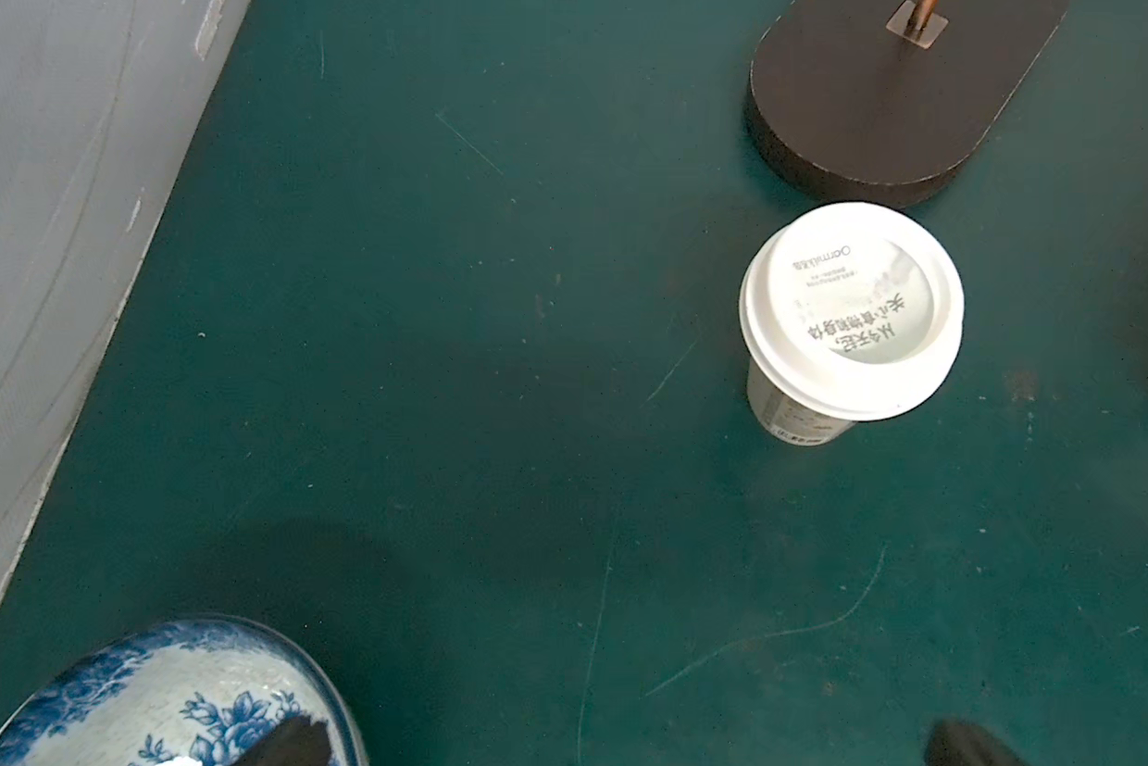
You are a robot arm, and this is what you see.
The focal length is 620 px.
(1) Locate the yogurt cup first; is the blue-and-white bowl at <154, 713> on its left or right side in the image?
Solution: left
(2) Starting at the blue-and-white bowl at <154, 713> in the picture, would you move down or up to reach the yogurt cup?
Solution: up
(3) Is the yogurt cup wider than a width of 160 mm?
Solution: No.
